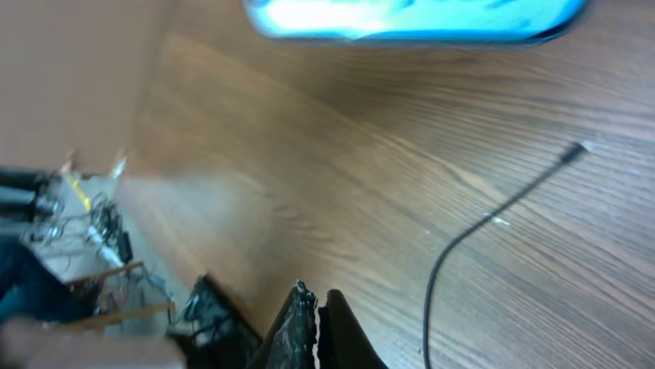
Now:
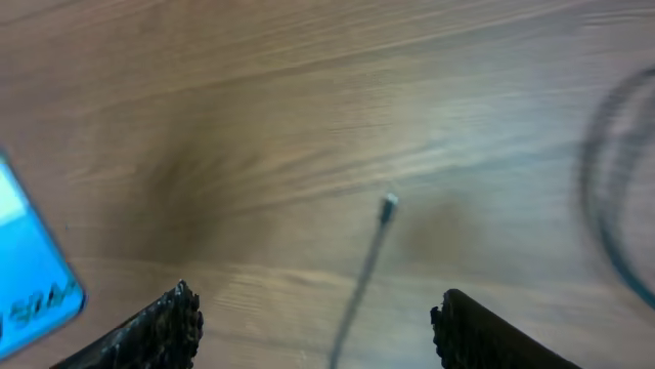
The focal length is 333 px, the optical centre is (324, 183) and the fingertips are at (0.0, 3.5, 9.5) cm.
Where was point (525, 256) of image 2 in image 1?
out of view
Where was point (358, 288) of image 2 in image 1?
[505, 205]
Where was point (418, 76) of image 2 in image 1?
out of view
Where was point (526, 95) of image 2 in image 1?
out of view
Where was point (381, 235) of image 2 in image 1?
[555, 173]
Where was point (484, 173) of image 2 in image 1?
out of view
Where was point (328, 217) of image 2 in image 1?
[514, 139]
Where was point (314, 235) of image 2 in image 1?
[493, 146]
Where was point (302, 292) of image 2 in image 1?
[452, 186]
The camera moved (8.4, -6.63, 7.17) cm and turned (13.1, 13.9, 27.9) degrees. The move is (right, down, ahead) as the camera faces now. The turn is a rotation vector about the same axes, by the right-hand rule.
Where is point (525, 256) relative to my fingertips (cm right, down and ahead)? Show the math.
Match in image 1: out of view, so can't triangulate
Estimated depth ≈ 26.5 cm
Right of the camera ≈ 16.2 cm
Down from the camera ≈ 5.9 cm
From the fingertips = (right, down, depth) − fingertips = (16.2, 5.9, 26.5) − (0.0, 3.5, 9.5) = (16.2, 2.4, 17.0) cm
Would closing now pinch that exact spot? no
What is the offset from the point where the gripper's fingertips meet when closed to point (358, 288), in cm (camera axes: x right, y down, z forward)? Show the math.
Match in image 1: (505, 205)
Lens distortion: small
Corrected for the turn = (505, 205) rotated by (-13.1, -13.9, -27.9) degrees = (423, 212)
Shift in y = 212 − 288 = -76 px
Pixels from centre = 212 − 183 = 29 px
Depth = (focal length × move down − pixels from centre × move ahead) / shift = (333 × (-6.63) − 29 × 7.17) / (-76) = (-2207.79 − 207.93) / (-76) = -2415.72 / (-76) = 31.8 cm
Right of the camera = (x − centre x) × depth / focal length = (358 − 324) × 31.8 / 333 = 3.2 cm
Down from the camera = (y − centre y) × depth / focal length = (288 − 183) × 31.8 / 333 = 10.0 cm
From the fingertips = (right, down, depth) − fingertips = (3.2, 10.0, 31.8) − (0.0, 3.5, 9.5) = (3.2, 6.5, 22.3) cm
Would closing now pinch that exact spot? no
